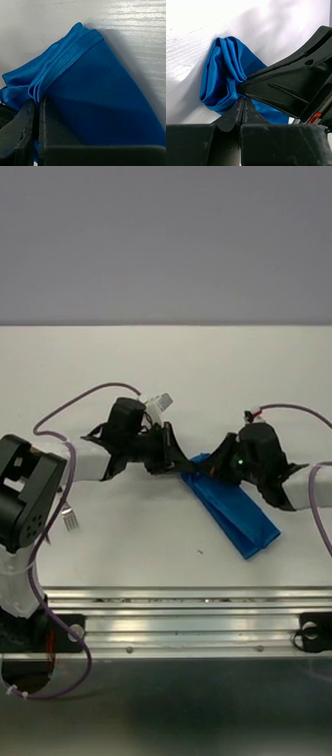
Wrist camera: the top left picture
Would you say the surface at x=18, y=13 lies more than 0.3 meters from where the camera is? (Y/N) N
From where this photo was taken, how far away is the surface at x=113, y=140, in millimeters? ~132 millimeters
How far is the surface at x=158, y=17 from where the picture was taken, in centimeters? ~12 centimeters
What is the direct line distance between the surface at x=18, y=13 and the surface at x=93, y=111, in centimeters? ~11 centimeters
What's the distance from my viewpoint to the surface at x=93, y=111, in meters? ~0.13 meters
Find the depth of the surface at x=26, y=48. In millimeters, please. ~191 millimeters
